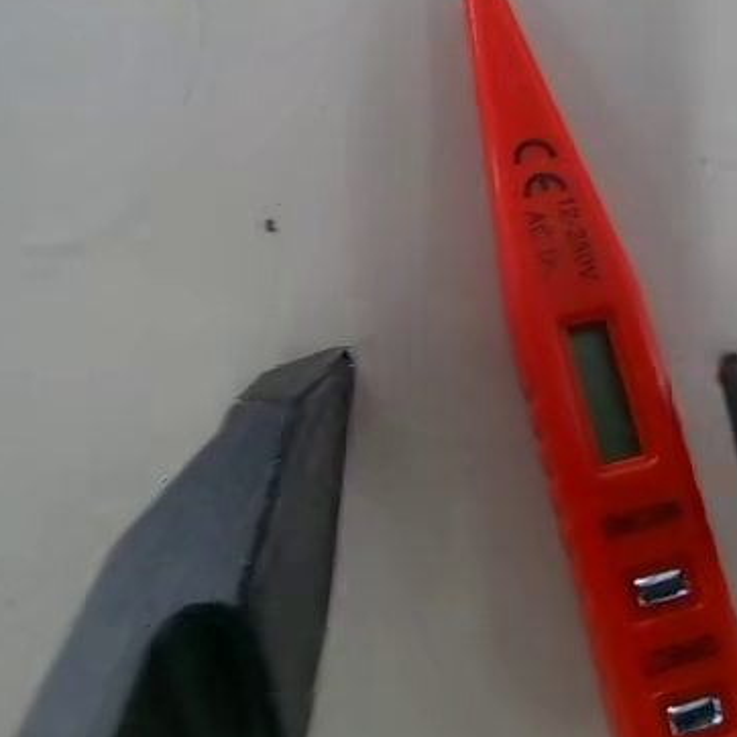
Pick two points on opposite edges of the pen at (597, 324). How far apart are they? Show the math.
Actual size ≈ 1.6 cm
Opposite edges: (513, 346), (644, 312)
Size in the image = √((644 - 513)² + (346 - 312)²) = 135 px
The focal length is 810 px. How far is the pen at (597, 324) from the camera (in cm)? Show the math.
Depth = focal length · actual size / size in the image = 810 · 1.6 / 135 = 9.6 cm
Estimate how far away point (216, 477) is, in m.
0.07
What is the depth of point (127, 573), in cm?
6.5
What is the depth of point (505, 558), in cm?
10.4
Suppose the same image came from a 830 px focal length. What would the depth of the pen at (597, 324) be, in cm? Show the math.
Depth = focal length · actual size / size in the image = 830 · 1.6 / 135 = 9.8 cm
